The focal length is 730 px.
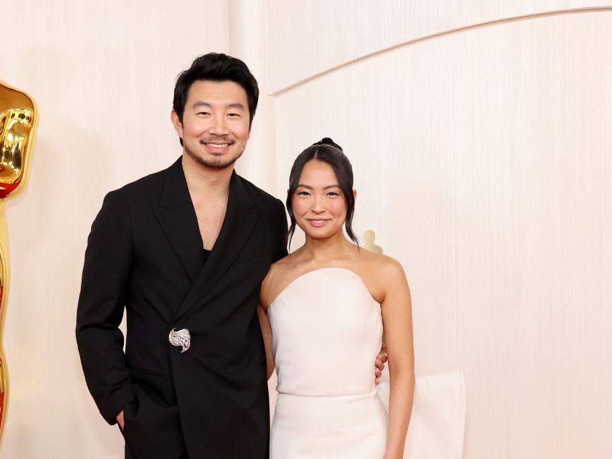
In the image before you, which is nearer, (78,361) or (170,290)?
(170,290)

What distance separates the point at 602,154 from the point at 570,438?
3.76 feet

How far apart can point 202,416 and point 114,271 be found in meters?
0.46

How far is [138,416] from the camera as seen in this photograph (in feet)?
6.32

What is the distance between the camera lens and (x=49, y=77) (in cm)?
315

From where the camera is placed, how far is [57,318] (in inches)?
124

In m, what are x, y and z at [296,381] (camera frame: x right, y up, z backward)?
(-0.03, -0.44, -2.11)

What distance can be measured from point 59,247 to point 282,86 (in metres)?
1.21

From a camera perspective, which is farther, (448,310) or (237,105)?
(448,310)

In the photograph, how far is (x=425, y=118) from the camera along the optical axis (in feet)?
9.95

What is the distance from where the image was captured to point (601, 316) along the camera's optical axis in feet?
9.68

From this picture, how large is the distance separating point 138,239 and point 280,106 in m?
1.46

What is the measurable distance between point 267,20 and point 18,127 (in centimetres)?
131

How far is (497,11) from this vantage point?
115 inches

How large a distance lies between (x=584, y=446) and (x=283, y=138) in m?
1.79

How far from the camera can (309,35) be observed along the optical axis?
3187mm

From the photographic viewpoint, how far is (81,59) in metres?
3.19

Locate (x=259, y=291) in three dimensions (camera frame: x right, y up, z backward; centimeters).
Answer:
(-14, -18, -217)

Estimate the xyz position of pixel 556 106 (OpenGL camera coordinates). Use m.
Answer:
(0.99, 0.49, -2.94)

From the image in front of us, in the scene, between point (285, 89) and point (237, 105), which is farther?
point (285, 89)

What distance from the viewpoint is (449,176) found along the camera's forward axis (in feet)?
9.92
